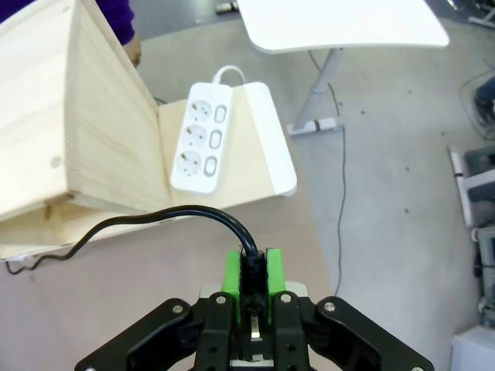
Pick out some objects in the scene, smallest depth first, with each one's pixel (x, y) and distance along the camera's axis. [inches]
- wooden box: [84, 142]; 7.0 in
- white power strip: [196, 168]; 15.8 in
- white table: [272, 26]; 22.2 in

